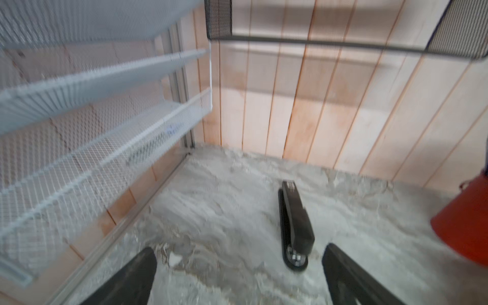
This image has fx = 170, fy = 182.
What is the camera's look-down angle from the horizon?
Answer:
35°
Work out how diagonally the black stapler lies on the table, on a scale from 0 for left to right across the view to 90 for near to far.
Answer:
89°
